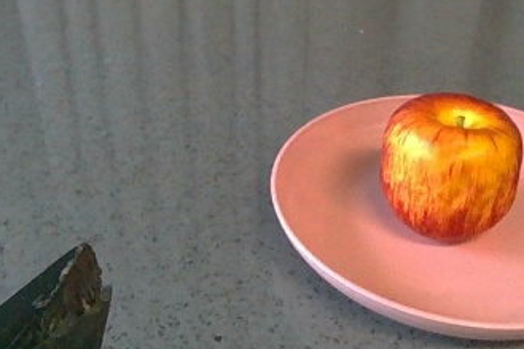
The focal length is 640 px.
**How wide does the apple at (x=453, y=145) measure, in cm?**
6.6

